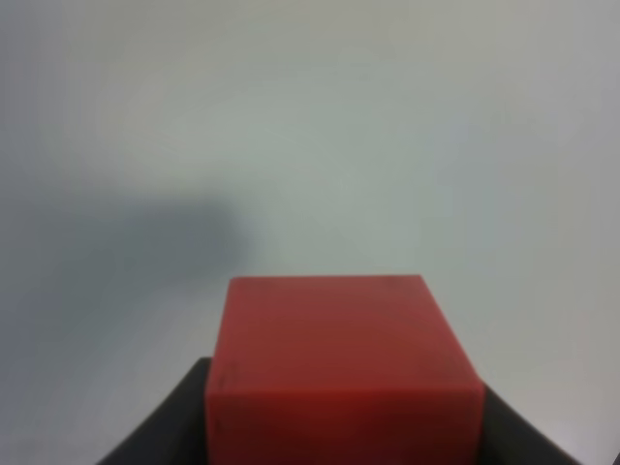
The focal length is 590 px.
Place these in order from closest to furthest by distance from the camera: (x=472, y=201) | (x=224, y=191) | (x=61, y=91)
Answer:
(x=61, y=91) < (x=224, y=191) < (x=472, y=201)

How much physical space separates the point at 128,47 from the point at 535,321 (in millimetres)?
196

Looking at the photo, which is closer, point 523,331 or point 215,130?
point 215,130

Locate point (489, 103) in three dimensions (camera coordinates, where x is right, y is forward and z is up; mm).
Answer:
(71, 233, 50)

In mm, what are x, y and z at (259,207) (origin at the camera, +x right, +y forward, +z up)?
(-18, 212, 8)

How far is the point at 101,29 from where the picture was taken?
7.34 inches

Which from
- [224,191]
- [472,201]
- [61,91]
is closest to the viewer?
[61,91]

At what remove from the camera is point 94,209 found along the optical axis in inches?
7.70

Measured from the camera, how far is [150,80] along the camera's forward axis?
0.635 ft

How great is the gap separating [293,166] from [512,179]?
0.310 feet

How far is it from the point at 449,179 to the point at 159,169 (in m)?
0.11

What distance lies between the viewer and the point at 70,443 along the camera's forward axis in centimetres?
20.6

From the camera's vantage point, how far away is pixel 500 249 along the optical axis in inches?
9.72

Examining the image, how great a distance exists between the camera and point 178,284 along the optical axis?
0.685 ft

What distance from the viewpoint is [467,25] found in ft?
0.74

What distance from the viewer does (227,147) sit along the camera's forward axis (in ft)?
0.67

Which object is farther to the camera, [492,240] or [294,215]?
[492,240]

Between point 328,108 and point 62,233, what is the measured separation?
0.330 feet

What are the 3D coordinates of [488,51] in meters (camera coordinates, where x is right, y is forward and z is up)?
(0.069, 0.229, 0.069)

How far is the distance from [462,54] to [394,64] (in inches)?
1.12

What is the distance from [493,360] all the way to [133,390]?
0.15 meters

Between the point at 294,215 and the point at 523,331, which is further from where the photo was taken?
the point at 523,331

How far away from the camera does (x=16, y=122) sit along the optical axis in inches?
7.25
